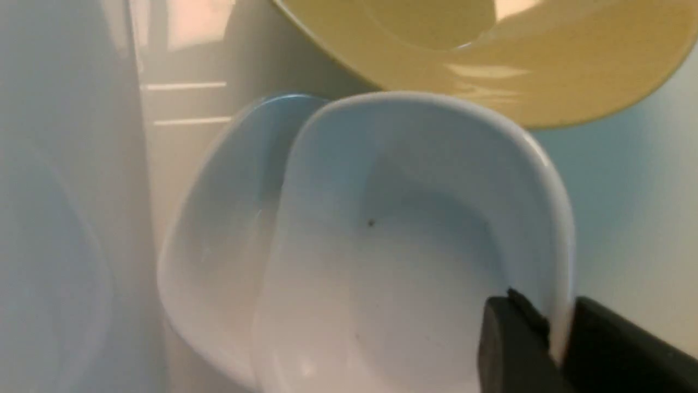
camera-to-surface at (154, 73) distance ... 25.5 cm
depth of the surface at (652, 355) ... 8.6 cm
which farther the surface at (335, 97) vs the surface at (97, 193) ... the surface at (335, 97)
